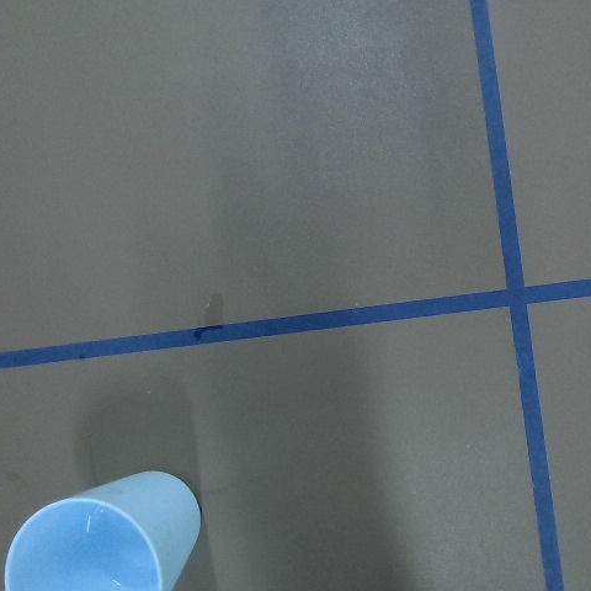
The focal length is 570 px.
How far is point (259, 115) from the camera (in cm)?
34.3
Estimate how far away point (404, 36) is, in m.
0.34
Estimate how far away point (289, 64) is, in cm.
34.2
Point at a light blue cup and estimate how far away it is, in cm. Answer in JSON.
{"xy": [123, 536], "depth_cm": 33.3}
